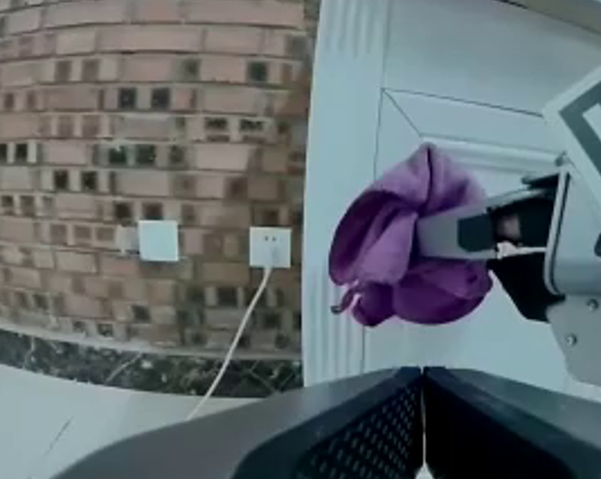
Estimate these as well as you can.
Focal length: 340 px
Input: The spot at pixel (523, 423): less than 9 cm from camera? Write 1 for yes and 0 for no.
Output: 1
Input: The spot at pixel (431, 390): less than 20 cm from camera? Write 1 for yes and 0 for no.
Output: 1
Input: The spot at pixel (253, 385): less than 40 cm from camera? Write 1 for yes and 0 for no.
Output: 0
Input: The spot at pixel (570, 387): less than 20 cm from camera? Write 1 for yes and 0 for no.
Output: 0
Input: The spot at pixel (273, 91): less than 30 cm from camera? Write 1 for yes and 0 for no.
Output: 0
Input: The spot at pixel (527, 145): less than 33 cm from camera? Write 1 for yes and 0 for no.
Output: 1
